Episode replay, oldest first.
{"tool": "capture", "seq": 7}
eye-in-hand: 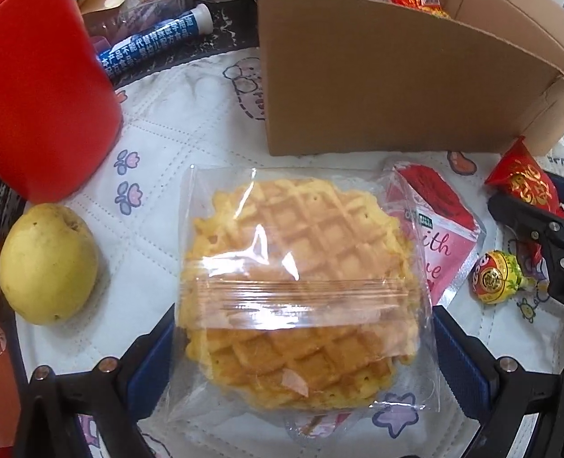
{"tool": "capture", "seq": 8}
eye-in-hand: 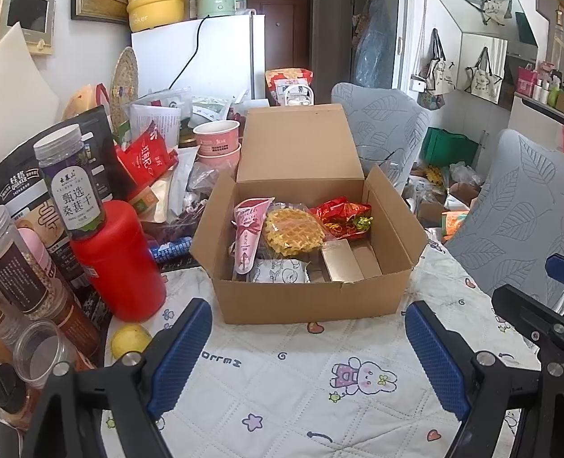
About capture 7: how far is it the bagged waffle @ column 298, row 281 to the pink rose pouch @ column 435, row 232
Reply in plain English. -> It's about 7.6 cm.
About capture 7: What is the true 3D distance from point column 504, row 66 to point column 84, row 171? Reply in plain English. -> That's roughly 22.6 cm.
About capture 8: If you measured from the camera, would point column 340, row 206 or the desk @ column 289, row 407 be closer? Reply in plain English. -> Going with the desk @ column 289, row 407.
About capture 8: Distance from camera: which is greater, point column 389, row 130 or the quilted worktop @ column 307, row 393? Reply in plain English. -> It's point column 389, row 130.
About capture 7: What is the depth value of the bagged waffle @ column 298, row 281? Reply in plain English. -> I'd estimate 8.2 cm.
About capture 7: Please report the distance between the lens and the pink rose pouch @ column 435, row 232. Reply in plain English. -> 11.5 cm or so.
